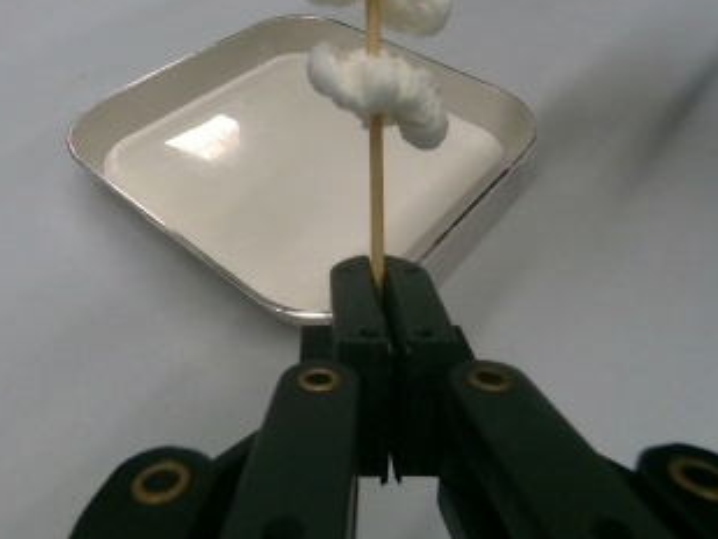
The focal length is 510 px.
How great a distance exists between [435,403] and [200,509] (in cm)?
3.9

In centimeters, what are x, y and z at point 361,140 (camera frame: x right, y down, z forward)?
(0.1, -5.7, 22.4)

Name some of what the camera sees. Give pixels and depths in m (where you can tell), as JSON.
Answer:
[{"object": "thin wooden skewer", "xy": [372, 200]}, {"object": "fluffy white cotton ball", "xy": [379, 89], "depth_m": 0.100}]

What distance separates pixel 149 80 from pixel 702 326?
0.23 m

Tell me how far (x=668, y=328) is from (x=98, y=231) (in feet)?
0.67

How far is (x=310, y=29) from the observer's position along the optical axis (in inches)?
10.27

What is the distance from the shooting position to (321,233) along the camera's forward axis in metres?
0.19

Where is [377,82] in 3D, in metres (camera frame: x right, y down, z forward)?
(0.003, -0.037, 0.099)

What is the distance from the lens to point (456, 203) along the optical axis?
0.657 ft

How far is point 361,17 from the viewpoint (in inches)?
11.98

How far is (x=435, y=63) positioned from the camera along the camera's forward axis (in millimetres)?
235

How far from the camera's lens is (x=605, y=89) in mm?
268

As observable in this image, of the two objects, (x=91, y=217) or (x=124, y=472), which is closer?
(x=124, y=472)

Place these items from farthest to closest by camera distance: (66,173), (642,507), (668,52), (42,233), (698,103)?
1. (668,52)
2. (698,103)
3. (66,173)
4. (42,233)
5. (642,507)

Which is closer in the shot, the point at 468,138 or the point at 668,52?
the point at 468,138

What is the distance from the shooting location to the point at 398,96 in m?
0.10

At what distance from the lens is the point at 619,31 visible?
1.021 ft

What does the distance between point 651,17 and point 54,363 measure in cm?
37.6
